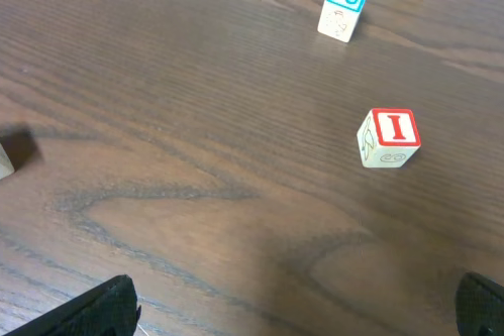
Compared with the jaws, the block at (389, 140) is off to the right.
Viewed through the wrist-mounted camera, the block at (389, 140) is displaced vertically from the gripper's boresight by 7 millimeters up.
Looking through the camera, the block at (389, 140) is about 209 millimeters away.
